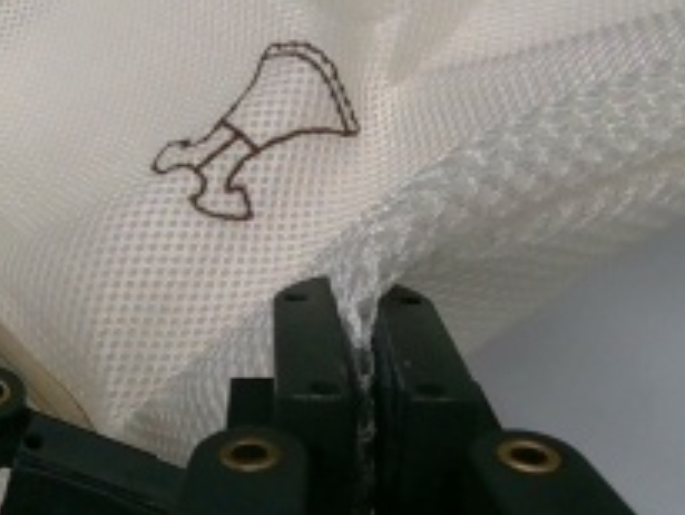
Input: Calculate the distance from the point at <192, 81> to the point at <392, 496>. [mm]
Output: 233
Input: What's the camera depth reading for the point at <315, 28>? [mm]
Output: 284
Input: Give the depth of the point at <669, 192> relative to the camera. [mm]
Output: 161
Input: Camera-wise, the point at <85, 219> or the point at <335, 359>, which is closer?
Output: point at <335, 359>
